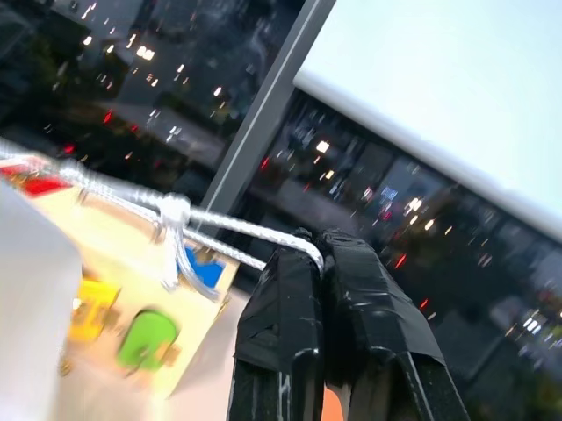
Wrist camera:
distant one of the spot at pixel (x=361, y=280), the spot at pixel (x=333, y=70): spot at pixel (x=333, y=70)
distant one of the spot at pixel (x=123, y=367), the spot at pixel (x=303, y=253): spot at pixel (x=123, y=367)
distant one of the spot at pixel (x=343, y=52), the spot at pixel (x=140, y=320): spot at pixel (x=343, y=52)
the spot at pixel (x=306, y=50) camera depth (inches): 30.8
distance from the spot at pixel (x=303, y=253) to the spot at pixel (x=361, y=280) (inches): 0.6
